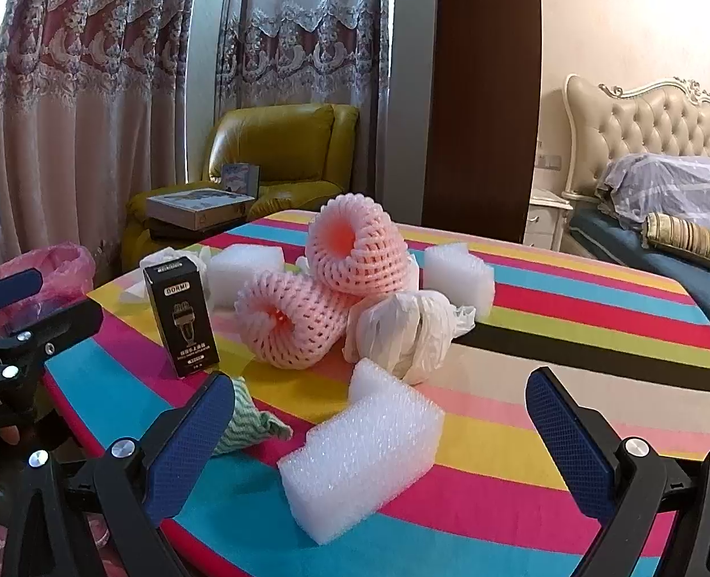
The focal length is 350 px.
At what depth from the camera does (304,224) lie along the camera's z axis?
0.639 metres

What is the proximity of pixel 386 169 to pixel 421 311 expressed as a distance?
5.101 feet

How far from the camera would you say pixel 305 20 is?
1.587 meters

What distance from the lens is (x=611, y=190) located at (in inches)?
53.30

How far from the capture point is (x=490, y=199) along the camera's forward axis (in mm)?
806

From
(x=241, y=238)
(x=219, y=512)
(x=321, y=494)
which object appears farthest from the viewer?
(x=241, y=238)

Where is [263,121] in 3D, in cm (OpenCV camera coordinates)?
(-48.4, -84.9, 162.6)

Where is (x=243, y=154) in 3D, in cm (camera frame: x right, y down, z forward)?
(-58.7, -68.3, 166.0)

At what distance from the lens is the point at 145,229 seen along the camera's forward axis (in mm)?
1270

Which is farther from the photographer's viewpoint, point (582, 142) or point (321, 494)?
point (582, 142)

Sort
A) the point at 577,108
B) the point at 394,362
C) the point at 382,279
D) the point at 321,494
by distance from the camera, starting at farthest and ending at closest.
1. the point at 577,108
2. the point at 382,279
3. the point at 394,362
4. the point at 321,494

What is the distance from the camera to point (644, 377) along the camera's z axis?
230mm

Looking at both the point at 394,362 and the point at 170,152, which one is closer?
the point at 394,362

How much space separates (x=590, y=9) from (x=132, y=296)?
2495 millimetres

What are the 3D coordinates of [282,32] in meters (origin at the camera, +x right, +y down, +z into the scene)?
(-0.459, -1.497, 1.649)

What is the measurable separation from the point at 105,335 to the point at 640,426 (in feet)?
1.610

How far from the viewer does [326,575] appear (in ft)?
0.411

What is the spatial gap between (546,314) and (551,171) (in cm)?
179.4

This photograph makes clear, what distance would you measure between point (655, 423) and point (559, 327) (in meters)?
0.151

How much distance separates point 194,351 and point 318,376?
0.100 m

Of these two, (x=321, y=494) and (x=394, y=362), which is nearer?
(x=321, y=494)

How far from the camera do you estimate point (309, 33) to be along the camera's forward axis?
1626 mm

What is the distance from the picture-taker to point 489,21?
618 mm
